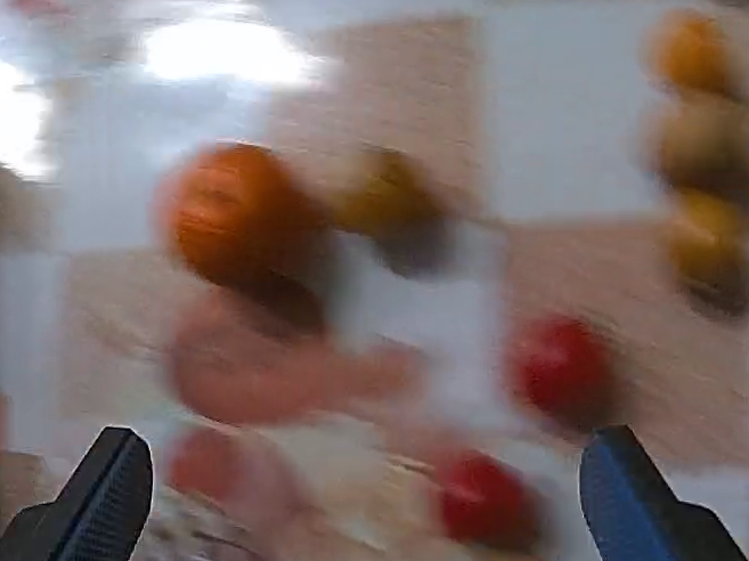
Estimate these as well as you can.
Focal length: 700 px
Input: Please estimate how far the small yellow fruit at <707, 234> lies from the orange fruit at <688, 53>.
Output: 5 cm
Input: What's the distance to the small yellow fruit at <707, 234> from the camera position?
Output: 14 cm
